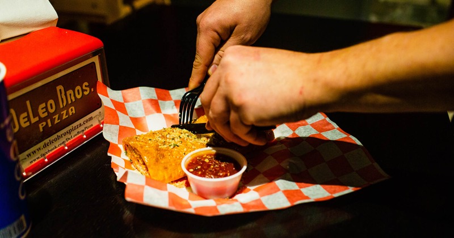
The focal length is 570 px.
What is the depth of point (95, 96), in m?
0.656
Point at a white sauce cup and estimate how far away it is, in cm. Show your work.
Position in the image: (215, 183)
Edge pixels: (188, 178), (243, 172)
Span in pixels = √((243 − 188)² + (178 − 172)²) = 55 px
Real span ≈ 5.8 cm
Depth = focal length × real span / span in pixels = 570 × 5.8 / 55 = 60.1 cm
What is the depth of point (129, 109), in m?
0.716
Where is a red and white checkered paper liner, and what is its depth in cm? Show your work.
Position in the image: (268, 170)
Edge pixels: (104, 136), (386, 177)
Span in pixels = √((386 − 104)² + (177 − 136)²) = 285 px
Real span ≈ 31.9 cm
Depth = focal length × real span / span in pixels = 570 × 31.9 / 285 = 63.8 cm
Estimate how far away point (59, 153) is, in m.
0.616
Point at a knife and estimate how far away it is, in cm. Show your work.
Position in the image: (204, 130)
Edge pixels: (170, 126), (274, 127)
Span in pixels = √((274 − 170)² + (127 − 126)²) = 104 px
Real span ≈ 12.5 cm
Depth = focal length × real span / span in pixels = 570 × 12.5 / 104 = 68.5 cm
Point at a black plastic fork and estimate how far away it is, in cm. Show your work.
Position in the image: (190, 103)
Edge pixels: (180, 123), (207, 75)
Span in pixels = √((207 − 180)² + (123 − 75)²) = 55 px
Real span ≈ 7.0 cm
Depth = focal length × real span / span in pixels = 570 × 7.0 / 55 = 72.5 cm
